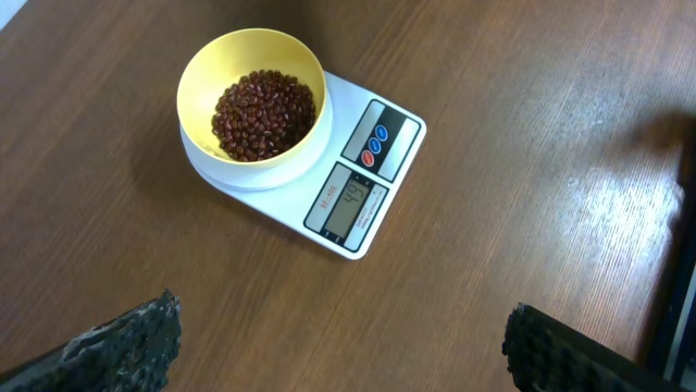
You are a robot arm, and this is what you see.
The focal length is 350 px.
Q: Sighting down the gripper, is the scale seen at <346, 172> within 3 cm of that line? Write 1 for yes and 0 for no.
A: 0
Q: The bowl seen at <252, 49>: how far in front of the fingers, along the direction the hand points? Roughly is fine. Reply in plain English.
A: Only counting the approach direction, the bowl seen at <252, 49> is forward of the fingertip plane by 0.26 m.
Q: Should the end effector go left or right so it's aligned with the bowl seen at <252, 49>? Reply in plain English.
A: Relative to my fingers, the bowl seen at <252, 49> is on my left.
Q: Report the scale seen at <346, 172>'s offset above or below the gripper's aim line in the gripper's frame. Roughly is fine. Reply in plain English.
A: For the arm to point straight at the scale seen at <346, 172>, its up/down shift in the tool frame is 0.05 m down.
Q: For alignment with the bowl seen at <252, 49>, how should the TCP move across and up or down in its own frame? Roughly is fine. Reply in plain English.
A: The in-plane displacement from the gripper axis to the bowl seen at <252, 49> amounts to 0.08 m left and 0.05 m up.
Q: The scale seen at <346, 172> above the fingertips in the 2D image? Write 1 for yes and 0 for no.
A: 1.
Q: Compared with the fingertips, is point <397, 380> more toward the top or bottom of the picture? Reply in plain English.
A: Point <397, 380> is closer to the bottom edge than the fingertips.
